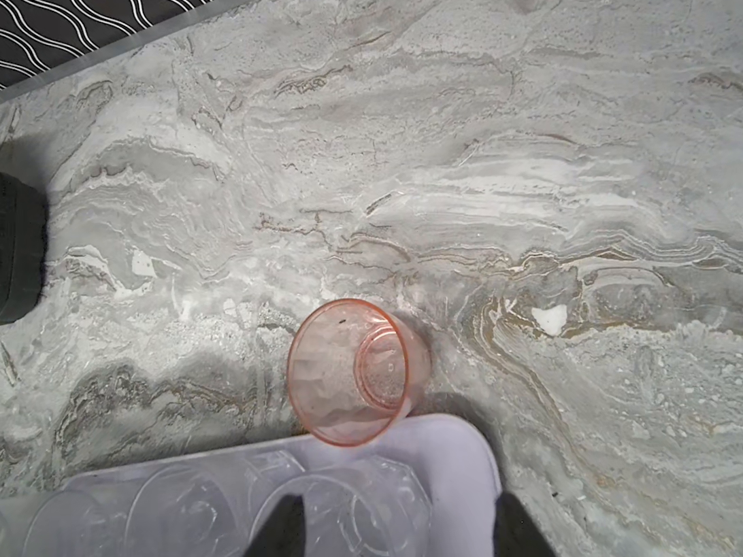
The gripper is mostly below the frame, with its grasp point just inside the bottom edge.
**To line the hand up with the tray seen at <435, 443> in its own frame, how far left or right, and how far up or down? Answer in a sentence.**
The gripper should go 0.8 inches to the right and 5.6 inches down.

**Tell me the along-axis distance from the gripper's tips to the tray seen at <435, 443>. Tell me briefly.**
Around 6.1 inches forward.

